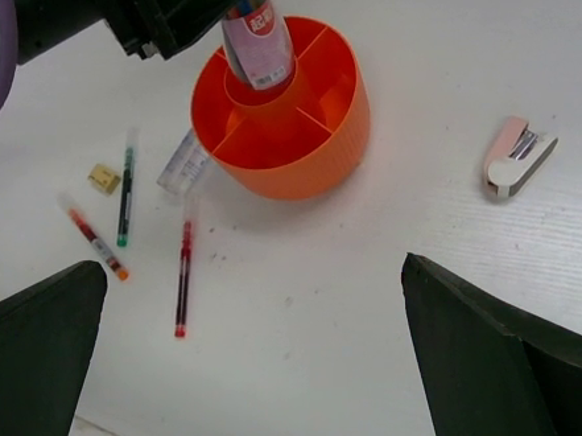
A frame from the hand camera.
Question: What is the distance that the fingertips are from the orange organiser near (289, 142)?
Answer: 30.5 cm

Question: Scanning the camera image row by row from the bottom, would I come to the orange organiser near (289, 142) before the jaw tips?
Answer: no

